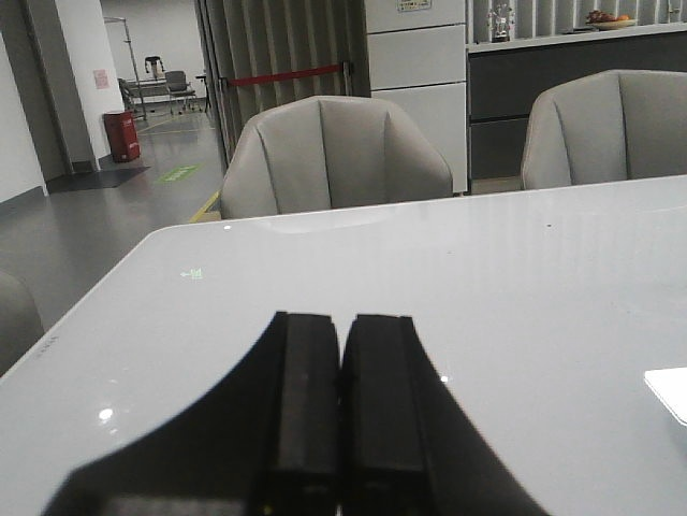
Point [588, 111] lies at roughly 1.060 m from the camera.
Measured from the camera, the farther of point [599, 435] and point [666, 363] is point [666, 363].
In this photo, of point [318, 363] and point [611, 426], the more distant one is point [611, 426].
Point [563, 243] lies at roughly 0.673 m from the camera.
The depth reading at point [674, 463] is 0.327 m.
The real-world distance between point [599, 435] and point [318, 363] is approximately 0.335 m.
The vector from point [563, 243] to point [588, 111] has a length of 0.510 m.
